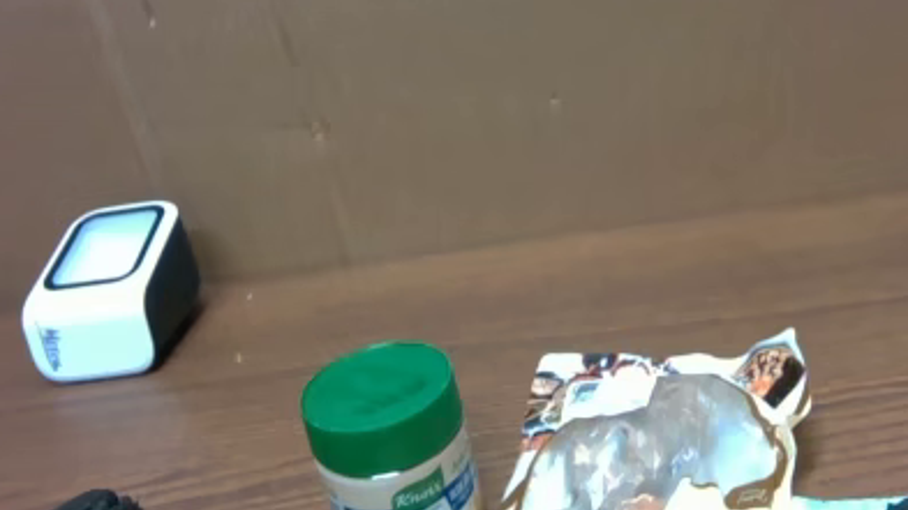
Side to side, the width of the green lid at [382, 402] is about 6.1 centimetres.
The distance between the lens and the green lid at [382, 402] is 30.3 centimetres.
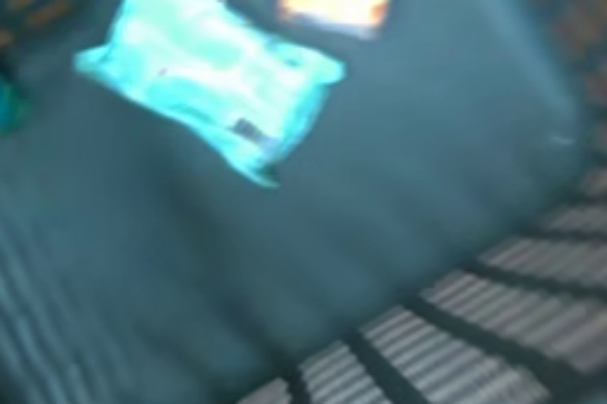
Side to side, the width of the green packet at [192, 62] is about 6.5 centimetres.
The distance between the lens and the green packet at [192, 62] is 41.0 centimetres.
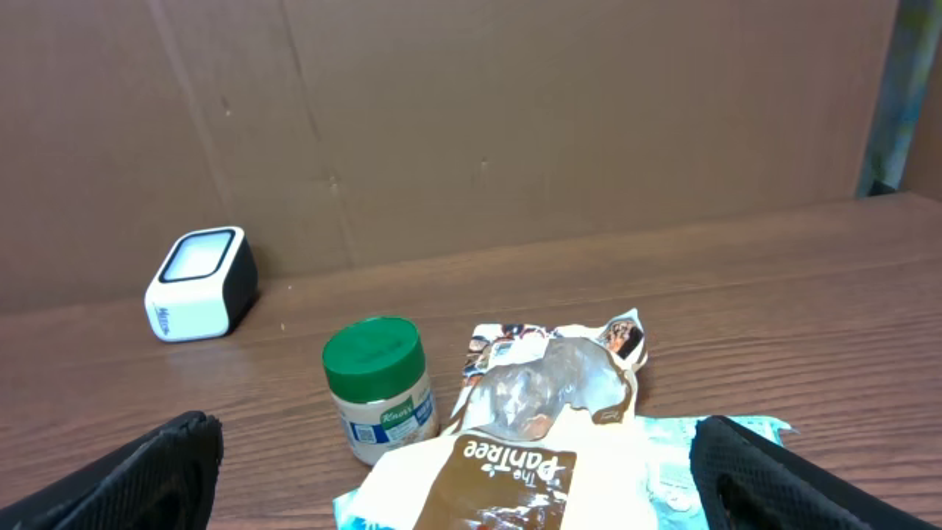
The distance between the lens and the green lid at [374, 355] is 30.1 centimetres.
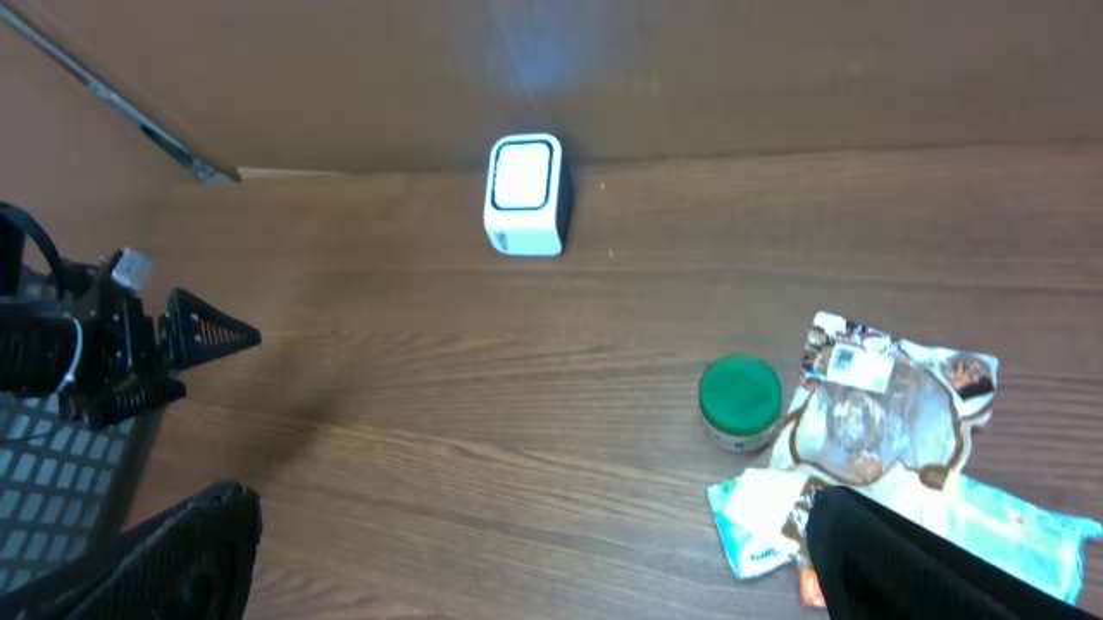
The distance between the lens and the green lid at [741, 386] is 45.6 centimetres.
